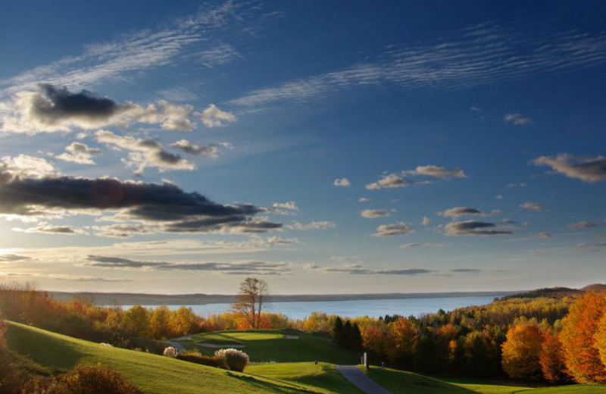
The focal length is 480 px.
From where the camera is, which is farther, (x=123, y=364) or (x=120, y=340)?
(x=120, y=340)

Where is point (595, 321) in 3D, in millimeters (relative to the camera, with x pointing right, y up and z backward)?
(42093, -17962, -69750)

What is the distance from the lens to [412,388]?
172 feet

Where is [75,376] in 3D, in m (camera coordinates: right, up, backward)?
(-9.47, -7.46, -20.14)

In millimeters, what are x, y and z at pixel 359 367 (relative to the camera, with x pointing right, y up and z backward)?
(6841, -20614, -58656)

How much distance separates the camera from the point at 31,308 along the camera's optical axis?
241 ft

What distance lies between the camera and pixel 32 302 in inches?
2982

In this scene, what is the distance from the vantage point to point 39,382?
2155 centimetres

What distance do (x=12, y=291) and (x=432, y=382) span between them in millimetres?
67370

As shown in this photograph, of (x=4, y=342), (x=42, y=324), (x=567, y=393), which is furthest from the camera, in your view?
(x=42, y=324)

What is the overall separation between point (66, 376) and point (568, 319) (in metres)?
76.2

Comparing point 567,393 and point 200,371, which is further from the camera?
point 567,393

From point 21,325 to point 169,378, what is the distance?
11.5 metres

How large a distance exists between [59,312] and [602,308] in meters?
80.5

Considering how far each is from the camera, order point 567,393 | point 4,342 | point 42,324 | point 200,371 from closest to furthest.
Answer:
point 4,342, point 200,371, point 567,393, point 42,324

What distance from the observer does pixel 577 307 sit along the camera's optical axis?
244 ft

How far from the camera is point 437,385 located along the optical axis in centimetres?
5572

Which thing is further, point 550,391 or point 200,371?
point 550,391

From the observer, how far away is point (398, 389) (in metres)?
50.4

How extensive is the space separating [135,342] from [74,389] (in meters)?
48.2

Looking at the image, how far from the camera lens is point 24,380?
70.2 feet

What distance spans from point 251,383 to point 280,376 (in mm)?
16155

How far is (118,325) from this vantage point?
7244cm
